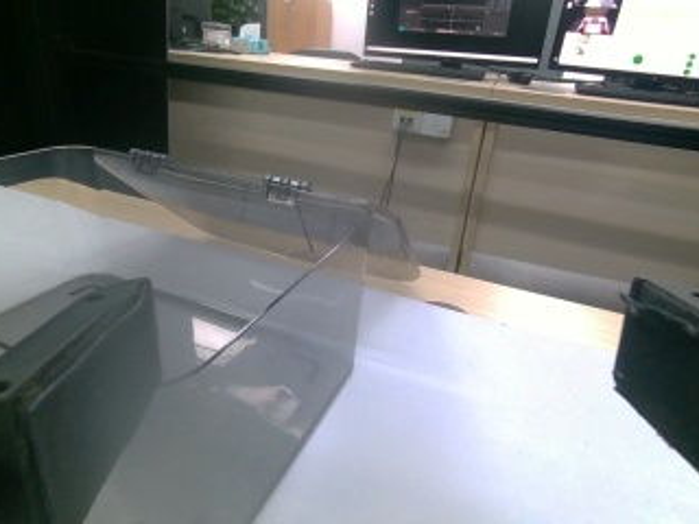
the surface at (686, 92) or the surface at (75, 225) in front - The surface at (75, 225).
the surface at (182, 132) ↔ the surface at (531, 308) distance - 1.54 m.
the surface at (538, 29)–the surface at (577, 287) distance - 0.83 m.
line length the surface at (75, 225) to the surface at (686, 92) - 1.63 m.
